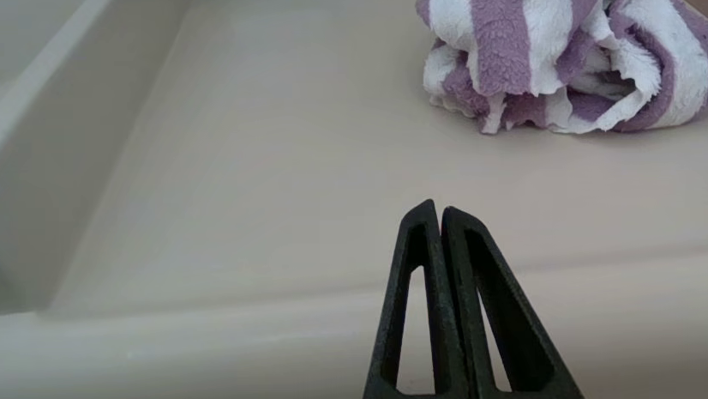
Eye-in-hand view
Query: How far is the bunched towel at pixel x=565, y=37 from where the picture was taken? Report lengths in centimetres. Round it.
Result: 24 centimetres.
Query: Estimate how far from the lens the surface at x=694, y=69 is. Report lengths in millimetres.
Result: 240 millimetres.
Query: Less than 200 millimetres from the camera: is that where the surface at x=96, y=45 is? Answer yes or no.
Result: No.
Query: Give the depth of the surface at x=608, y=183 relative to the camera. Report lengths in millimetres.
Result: 232 millimetres.
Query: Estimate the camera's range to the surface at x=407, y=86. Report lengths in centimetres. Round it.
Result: 31 centimetres.
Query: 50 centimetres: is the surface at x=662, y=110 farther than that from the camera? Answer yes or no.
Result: No.
